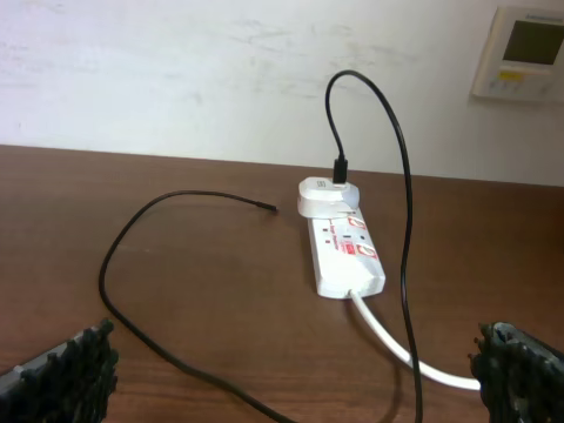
true distance the wall panel at (535, 53) to pixel (275, 301): 52 centimetres
the wall panel at (535, 53) z-depth: 54 centimetres
distance from camera to pixel (240, 19): 52 centimetres
pixel (384, 86)/pixel (131, 272) farther from lens: Pixel (384, 86)
Euclidean pixel (81, 187)–pixel (131, 272): 20 centimetres
pixel (275, 301) depth value: 35 centimetres
distance from pixel (502, 149) to pixel (279, 176): 38 centimetres
depth to pixel (502, 149): 63 centimetres
